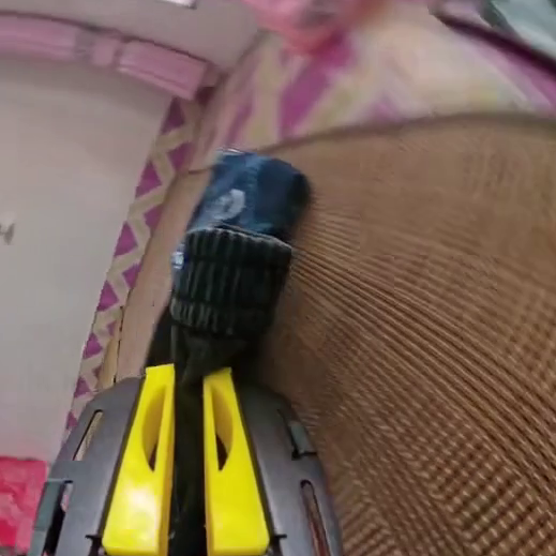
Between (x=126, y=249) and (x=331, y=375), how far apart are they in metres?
1.886

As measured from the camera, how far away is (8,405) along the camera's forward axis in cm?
167.5

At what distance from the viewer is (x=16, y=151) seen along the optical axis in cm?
137.6

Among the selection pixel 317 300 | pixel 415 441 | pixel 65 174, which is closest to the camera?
pixel 415 441

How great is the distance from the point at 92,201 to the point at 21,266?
642 millimetres

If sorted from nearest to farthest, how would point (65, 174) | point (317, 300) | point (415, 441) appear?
1. point (415, 441)
2. point (317, 300)
3. point (65, 174)

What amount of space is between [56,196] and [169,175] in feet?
2.357

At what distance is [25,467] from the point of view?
176.4cm

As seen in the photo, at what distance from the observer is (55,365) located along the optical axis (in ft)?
5.910

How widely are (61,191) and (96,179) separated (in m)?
0.233

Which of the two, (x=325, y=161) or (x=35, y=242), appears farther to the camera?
(x=35, y=242)

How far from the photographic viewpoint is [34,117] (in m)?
1.380

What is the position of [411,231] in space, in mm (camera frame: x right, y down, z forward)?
(105, -40, 237)

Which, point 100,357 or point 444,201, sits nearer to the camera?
point 444,201

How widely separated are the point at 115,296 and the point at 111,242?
36.7cm

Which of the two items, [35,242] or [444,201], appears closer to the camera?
[444,201]

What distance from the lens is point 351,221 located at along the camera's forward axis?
305 mm

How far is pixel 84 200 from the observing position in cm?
165.3

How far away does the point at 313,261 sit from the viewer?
334mm

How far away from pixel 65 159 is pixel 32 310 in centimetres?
104.7

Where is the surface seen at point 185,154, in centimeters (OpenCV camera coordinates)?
(-51.5, -77.6, 179.6)

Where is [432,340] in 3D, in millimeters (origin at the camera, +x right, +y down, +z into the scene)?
(102, 34, 189)

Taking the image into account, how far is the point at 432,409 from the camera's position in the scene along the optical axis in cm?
16.7
